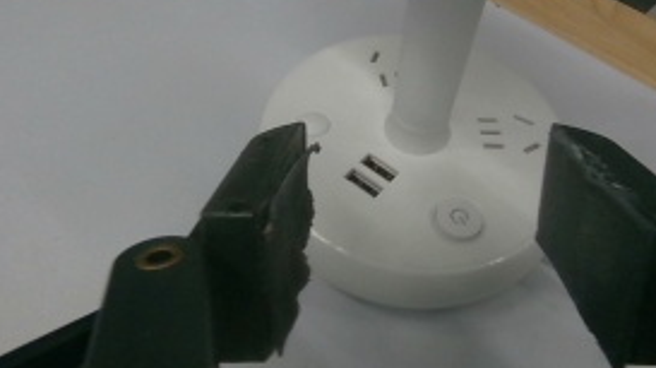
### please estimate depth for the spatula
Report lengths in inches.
I can't find the spatula in this picture.

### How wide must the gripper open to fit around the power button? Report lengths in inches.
approximately 0.6 inches

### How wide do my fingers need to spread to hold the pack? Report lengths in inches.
No pack in view, so I can't say.

